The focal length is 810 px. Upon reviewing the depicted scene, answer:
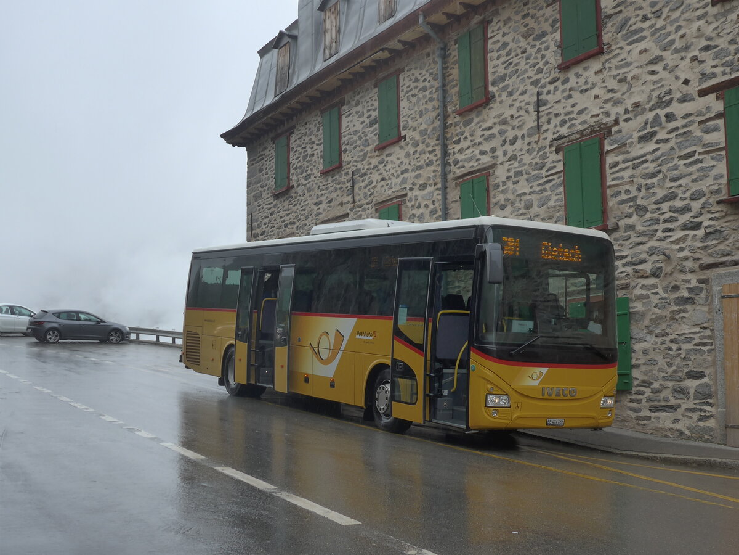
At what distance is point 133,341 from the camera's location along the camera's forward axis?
123 feet

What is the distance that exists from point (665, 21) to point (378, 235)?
6.09 metres

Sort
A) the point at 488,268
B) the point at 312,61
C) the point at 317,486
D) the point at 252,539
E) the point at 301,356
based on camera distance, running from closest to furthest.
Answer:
the point at 252,539, the point at 317,486, the point at 488,268, the point at 301,356, the point at 312,61

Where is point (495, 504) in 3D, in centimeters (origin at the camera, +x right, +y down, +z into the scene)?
(109, 197, 704)

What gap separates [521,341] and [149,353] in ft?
70.8

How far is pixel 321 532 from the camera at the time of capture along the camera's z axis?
583 centimetres

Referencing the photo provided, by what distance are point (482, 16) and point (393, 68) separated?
360 centimetres

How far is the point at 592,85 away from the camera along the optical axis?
14.9m

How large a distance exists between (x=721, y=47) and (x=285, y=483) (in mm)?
9693

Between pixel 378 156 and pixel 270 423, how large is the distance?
10691 millimetres

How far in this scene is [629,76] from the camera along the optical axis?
14117mm

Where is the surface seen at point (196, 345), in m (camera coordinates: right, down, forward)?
(-3.80, 1.48, 17.78)

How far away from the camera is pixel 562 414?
1046cm

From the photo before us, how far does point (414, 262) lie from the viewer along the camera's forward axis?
38.0 ft

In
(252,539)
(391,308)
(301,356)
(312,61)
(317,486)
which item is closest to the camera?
(252,539)

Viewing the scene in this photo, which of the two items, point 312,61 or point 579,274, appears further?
point 312,61

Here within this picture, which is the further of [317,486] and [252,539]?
[317,486]

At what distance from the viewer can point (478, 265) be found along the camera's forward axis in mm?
10297

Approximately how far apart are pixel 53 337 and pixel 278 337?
73.3ft

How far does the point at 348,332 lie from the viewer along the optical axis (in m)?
12.9

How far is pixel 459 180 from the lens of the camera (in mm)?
18266

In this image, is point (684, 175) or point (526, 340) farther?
point (684, 175)

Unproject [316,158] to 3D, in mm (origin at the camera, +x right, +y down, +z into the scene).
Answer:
(-1576, -3548, 24281)
